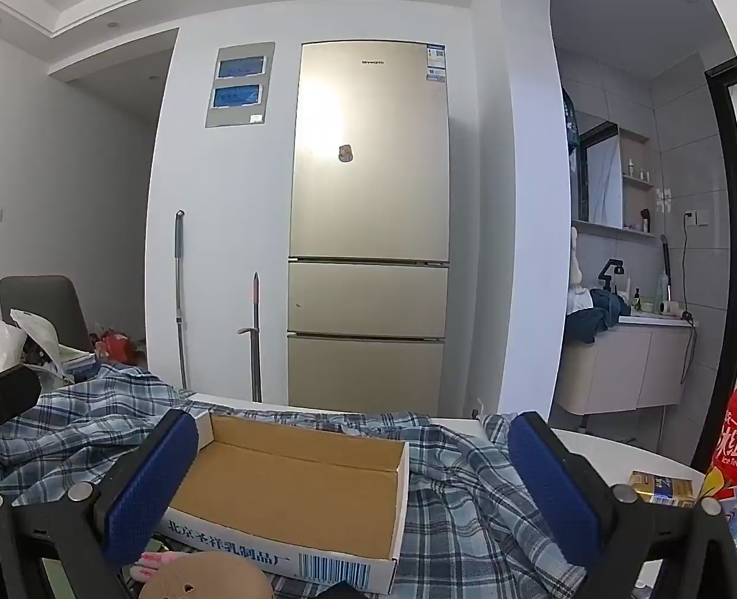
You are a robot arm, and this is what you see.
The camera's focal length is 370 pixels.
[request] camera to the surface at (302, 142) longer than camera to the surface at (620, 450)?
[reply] Yes.
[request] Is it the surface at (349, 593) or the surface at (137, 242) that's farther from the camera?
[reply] The surface at (137, 242) is further.
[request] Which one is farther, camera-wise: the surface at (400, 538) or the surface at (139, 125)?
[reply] The surface at (139, 125).
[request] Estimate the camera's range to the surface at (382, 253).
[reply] The camera is 1.187 meters from the surface at (382, 253).
